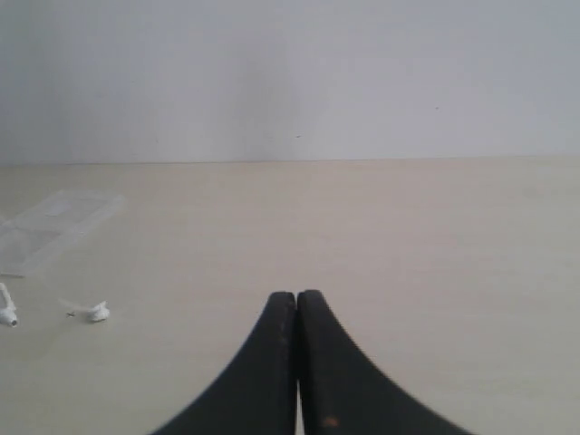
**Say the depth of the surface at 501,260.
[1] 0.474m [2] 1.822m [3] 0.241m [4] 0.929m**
[1]

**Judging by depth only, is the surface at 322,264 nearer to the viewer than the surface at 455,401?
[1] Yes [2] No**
[2]

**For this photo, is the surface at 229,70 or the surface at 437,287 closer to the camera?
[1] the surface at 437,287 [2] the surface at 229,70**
[1]

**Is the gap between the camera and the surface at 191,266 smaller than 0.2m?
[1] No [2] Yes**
[1]

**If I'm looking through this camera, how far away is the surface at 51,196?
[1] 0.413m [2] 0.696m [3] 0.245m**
[2]

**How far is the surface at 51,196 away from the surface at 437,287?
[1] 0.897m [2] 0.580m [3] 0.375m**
[2]

